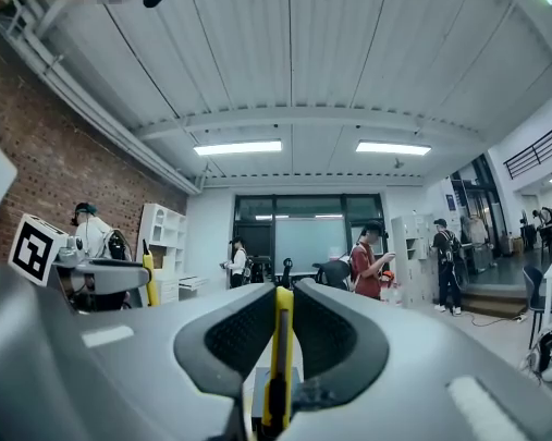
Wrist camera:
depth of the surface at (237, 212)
~3.843 metres

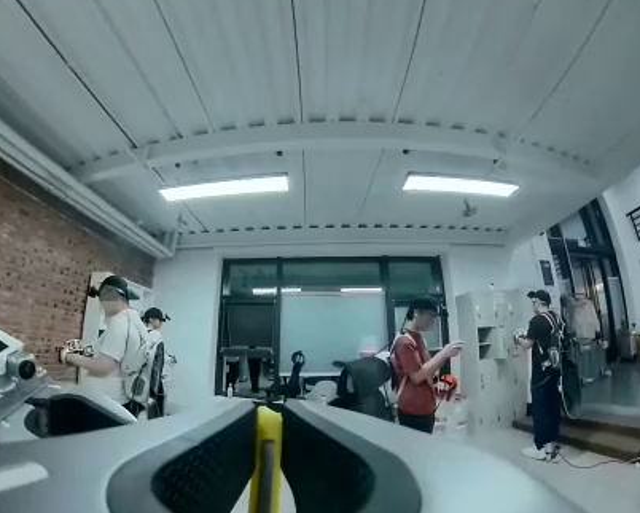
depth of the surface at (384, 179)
~2.578 metres

